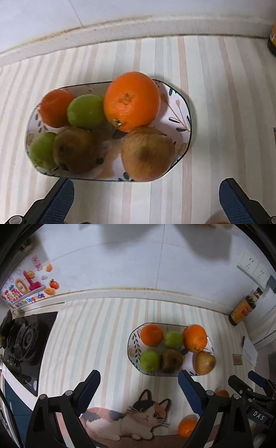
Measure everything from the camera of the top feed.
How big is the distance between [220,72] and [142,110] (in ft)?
0.577

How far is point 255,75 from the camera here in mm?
306

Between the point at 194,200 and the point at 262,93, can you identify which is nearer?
the point at 194,200

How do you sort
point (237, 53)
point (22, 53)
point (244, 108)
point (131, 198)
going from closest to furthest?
point (131, 198), point (244, 108), point (237, 53), point (22, 53)

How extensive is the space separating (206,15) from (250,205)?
360 mm

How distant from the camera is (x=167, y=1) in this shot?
1.041ft

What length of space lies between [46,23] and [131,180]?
36.2cm

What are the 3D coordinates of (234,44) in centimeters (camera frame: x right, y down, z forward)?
(19.1, -13.8, 34.2)

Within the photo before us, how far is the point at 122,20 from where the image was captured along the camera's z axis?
36.3 cm

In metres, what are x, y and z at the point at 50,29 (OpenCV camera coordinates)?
(-0.195, -0.188, 0.380)

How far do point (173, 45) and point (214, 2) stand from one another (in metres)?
0.120

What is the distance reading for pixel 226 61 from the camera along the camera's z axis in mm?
329

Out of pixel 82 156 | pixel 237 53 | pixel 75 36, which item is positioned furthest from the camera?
pixel 75 36

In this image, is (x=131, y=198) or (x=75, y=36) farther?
(x=75, y=36)

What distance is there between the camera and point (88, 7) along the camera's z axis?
0.333 meters

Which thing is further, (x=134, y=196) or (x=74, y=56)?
(x=74, y=56)

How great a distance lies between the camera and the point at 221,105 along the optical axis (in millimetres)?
295

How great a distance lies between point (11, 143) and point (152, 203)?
0.997 feet

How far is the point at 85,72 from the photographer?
14.83 inches

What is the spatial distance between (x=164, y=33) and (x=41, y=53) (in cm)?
29.5

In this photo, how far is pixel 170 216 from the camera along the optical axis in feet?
0.783

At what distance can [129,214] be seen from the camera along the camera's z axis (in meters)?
0.251

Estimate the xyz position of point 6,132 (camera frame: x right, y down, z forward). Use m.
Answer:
(-0.290, 0.039, 0.359)
